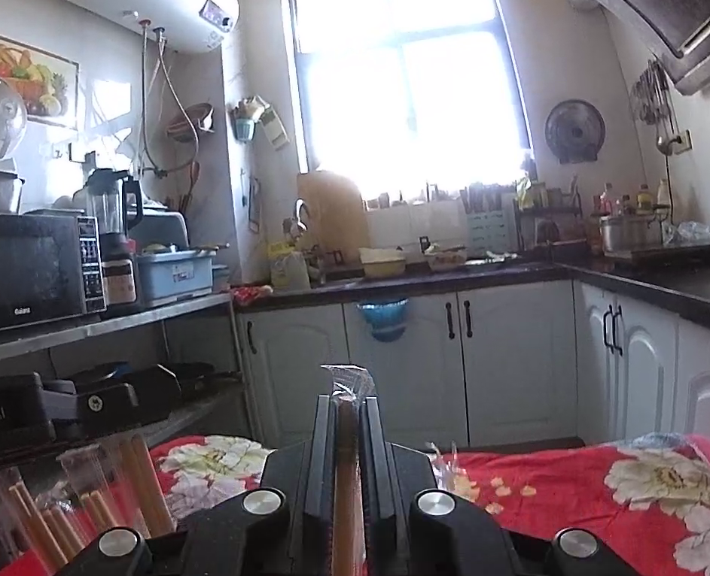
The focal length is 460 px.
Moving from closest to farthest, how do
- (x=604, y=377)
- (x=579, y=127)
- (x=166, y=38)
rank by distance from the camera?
(x=604, y=377) → (x=166, y=38) → (x=579, y=127)

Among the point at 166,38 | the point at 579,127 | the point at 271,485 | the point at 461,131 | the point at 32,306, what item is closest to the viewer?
the point at 271,485

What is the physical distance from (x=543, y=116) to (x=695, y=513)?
1.992 meters

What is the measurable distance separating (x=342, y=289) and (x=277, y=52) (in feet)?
4.739

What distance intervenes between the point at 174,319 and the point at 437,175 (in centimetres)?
137.1

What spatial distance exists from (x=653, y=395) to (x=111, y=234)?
1.427 m

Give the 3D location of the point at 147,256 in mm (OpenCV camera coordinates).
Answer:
(-649, -101, 1350)

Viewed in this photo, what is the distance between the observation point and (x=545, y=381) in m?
1.507

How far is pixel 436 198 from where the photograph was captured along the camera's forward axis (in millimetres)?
2105

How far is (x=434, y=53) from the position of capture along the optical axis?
213.4 centimetres

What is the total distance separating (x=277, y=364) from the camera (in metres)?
1.741

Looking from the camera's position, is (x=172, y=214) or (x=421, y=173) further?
(x=421, y=173)

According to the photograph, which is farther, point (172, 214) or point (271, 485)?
point (172, 214)

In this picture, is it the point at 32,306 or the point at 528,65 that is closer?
the point at 32,306

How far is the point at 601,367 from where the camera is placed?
119.6 centimetres

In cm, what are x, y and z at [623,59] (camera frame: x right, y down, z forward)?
(128.8, -110.6, 174.9)

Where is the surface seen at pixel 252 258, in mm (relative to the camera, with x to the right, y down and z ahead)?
(-482, -141, 2146)

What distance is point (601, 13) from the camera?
1.786m

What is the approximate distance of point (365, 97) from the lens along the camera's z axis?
2.234 meters

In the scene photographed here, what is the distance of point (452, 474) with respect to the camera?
1.604 feet

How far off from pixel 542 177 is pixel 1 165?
6.636 feet

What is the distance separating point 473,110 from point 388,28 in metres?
0.655

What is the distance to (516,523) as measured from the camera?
0.377 meters
